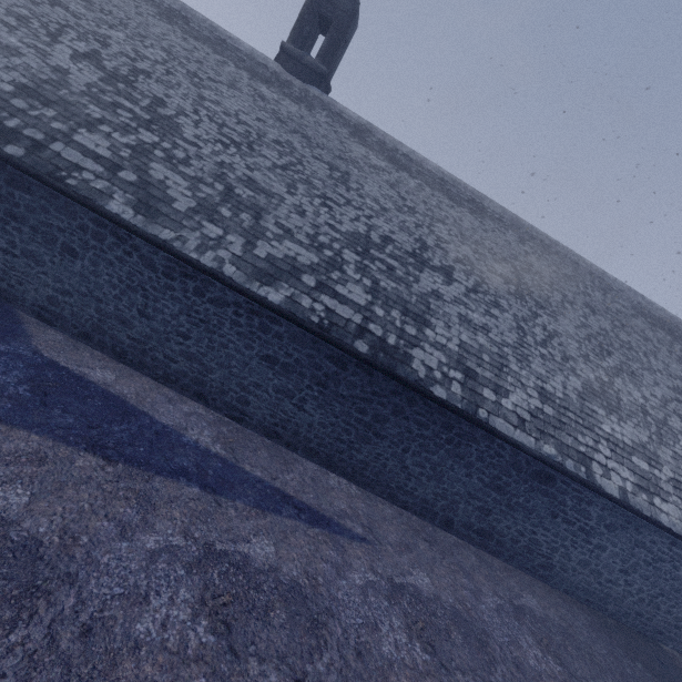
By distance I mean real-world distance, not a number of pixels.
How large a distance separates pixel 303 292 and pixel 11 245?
241 inches

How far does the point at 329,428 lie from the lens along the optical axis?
8.23m

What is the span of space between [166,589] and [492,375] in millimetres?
7737

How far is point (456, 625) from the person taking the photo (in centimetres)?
621

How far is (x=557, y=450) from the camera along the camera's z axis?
8440mm

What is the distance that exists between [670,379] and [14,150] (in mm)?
18562

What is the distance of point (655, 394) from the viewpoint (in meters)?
11.1

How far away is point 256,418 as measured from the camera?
321 inches

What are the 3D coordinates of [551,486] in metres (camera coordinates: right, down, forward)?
(5.03, 3.47, 8.57)

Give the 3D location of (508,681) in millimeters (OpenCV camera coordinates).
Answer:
(2674, 5437, 5749)

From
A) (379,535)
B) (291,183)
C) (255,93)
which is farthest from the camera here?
(255,93)

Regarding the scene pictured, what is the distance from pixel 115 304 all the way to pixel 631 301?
17.1 metres

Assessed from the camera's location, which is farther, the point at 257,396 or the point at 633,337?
the point at 633,337

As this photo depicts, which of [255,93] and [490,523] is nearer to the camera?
[490,523]

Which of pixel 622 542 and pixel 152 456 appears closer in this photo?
pixel 152 456

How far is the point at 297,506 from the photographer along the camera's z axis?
6.78m

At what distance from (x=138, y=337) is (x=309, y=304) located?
3.85 metres

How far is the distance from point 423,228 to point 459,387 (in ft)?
17.3

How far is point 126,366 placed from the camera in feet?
25.8

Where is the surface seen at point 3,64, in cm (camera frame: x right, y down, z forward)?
(-751, -615, 776)

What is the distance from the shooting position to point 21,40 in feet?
27.2

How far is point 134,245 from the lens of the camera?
732cm

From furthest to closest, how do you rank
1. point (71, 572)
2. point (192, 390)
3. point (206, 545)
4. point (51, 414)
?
point (192, 390), point (51, 414), point (206, 545), point (71, 572)
